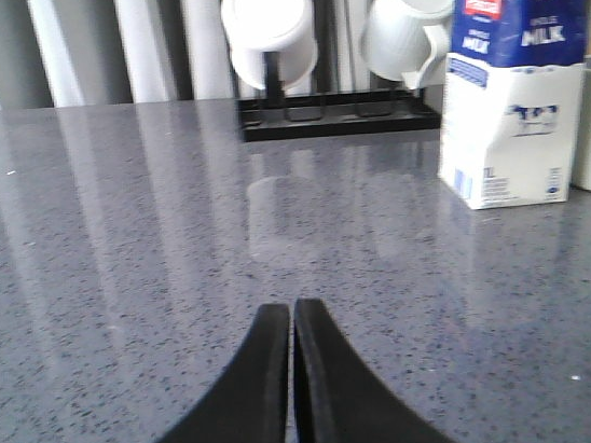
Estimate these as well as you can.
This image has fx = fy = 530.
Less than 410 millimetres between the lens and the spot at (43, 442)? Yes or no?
yes

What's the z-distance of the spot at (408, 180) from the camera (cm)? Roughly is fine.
47 centimetres

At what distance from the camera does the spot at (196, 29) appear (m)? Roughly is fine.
0.71 metres

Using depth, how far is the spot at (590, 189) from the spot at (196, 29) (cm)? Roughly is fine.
52 centimetres

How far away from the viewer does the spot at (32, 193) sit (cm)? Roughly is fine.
48 centimetres

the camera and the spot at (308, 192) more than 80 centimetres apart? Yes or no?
no

